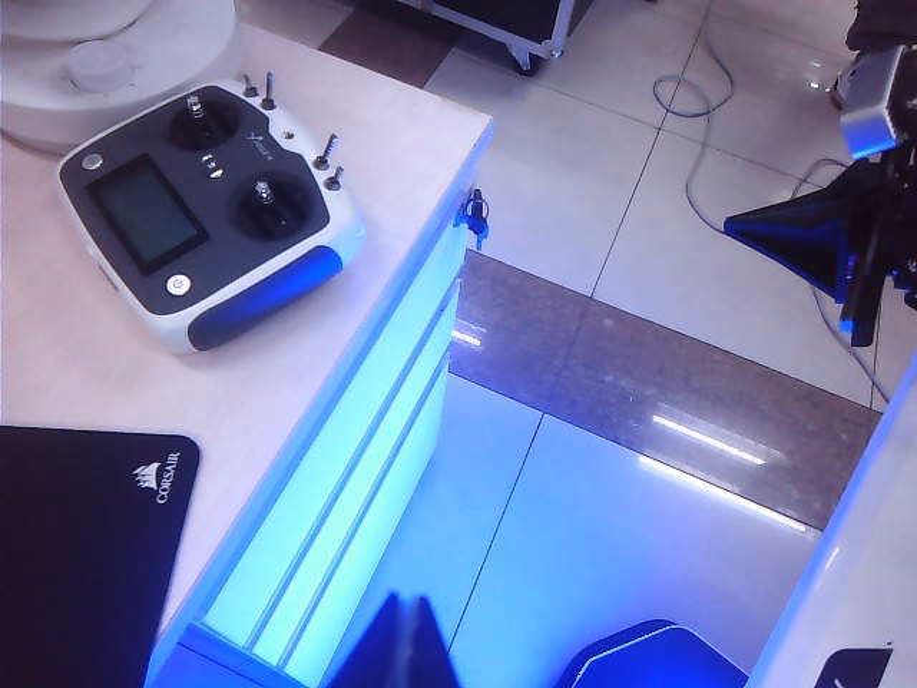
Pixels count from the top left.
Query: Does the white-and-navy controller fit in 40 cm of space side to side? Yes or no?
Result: Yes
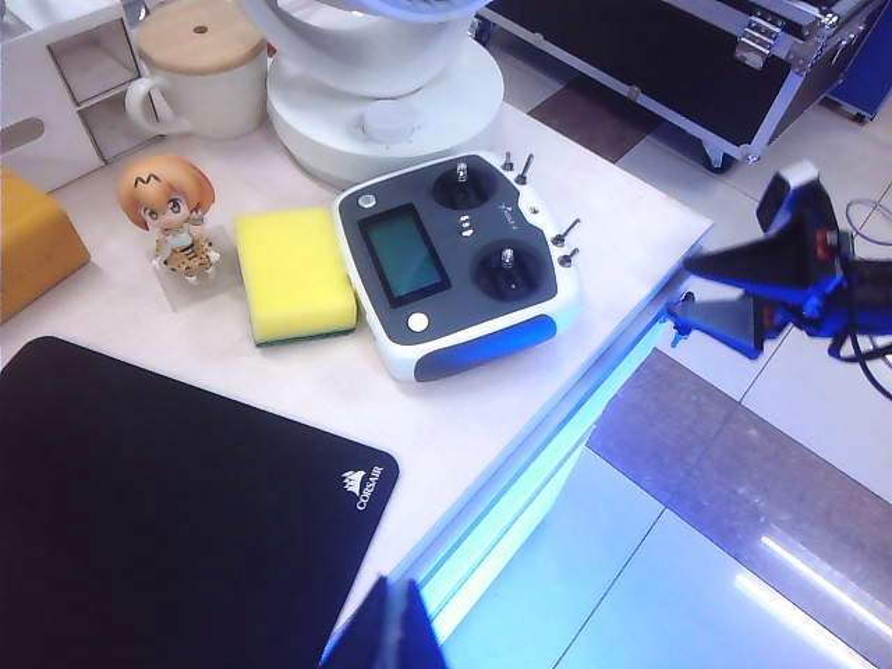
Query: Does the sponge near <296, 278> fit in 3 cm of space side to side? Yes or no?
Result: No
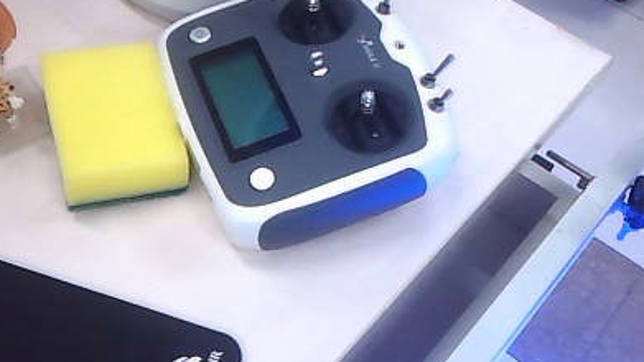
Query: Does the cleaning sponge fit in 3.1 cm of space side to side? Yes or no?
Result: No
